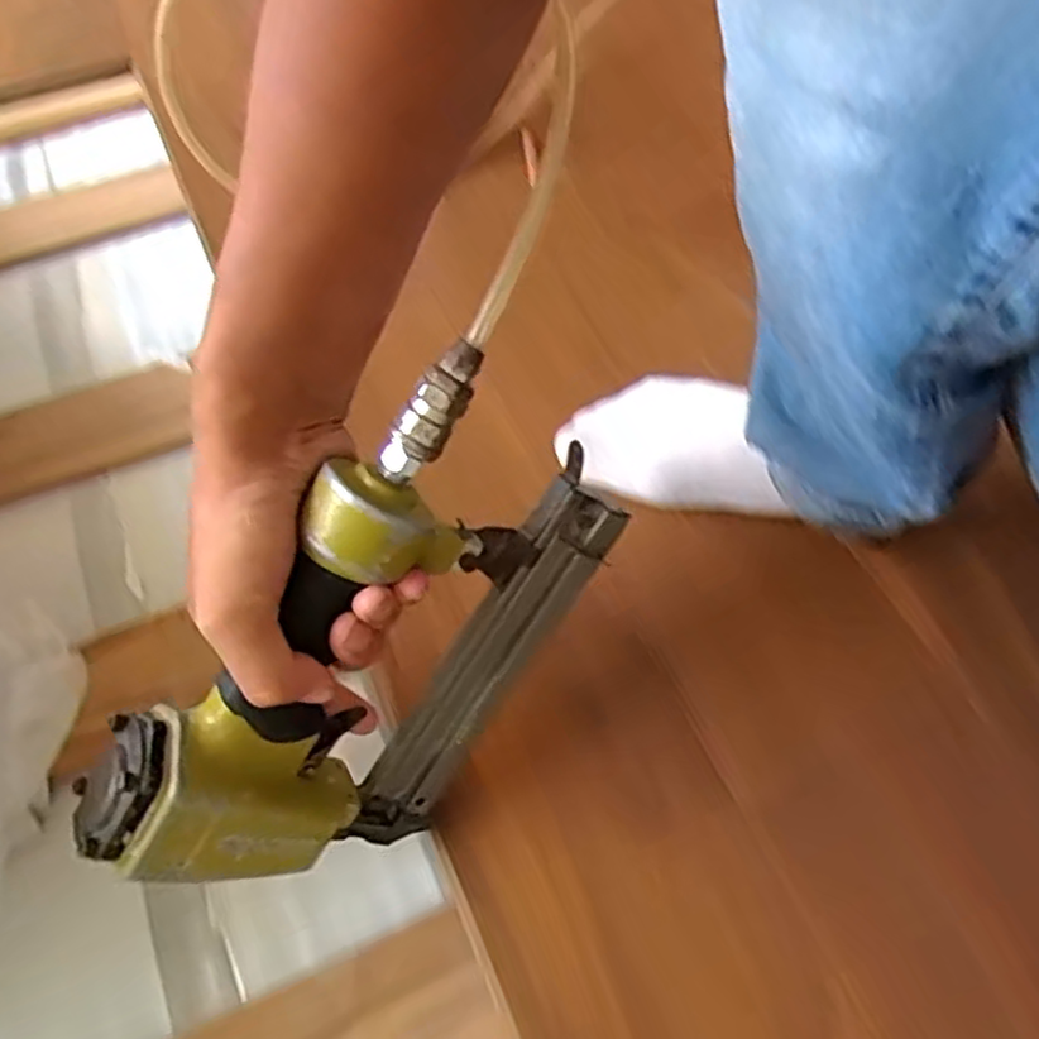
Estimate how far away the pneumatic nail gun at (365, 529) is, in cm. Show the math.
Endpoints: (481, 353), (75, 848)
True size: about 29.6 cm
Apparent size = sqrt((481 - 75)^2 + (848 - 353)^2) = 640 px
Focal length: about 880 px
Depth = focal length * true size / apparent size = 880 * 29.6 / 640 = 40.7 cm
